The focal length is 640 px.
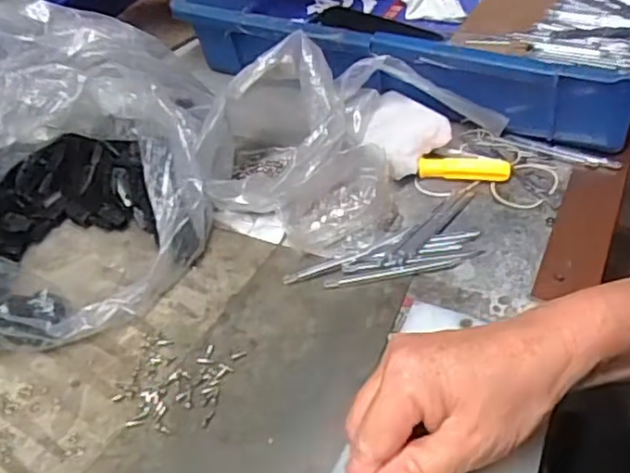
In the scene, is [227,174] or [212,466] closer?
[212,466]

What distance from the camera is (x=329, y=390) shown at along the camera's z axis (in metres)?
0.370

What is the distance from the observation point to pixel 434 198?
46.8 cm

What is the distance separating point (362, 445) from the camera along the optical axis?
0.920 ft

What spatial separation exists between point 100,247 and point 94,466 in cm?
16.1

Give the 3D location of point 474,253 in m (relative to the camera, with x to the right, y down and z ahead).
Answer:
(0.109, 0.010, 0.424)

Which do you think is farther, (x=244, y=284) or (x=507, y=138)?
(x=507, y=138)

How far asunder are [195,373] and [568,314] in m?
0.215

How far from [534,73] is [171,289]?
291 mm

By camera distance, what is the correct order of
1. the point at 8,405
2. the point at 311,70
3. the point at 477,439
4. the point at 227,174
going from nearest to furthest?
1. the point at 477,439
2. the point at 8,405
3. the point at 311,70
4. the point at 227,174

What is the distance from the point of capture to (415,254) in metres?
0.424

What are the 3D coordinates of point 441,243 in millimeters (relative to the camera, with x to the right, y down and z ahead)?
(87, 3, 429)

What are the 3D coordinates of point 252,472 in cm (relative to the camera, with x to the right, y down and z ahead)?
(-2.9, 11.8, 35.1)

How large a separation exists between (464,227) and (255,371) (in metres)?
0.169

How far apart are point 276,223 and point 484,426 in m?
0.243

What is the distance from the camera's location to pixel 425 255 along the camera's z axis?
16.69 inches

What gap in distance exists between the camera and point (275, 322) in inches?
16.09

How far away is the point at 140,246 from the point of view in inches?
18.55

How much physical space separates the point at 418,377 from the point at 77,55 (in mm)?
339

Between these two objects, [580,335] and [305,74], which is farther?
[305,74]

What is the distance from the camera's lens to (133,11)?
0.706m

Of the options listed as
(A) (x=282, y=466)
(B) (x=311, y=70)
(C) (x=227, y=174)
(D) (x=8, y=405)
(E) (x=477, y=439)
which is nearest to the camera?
(E) (x=477, y=439)

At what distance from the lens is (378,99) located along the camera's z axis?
0.516 metres
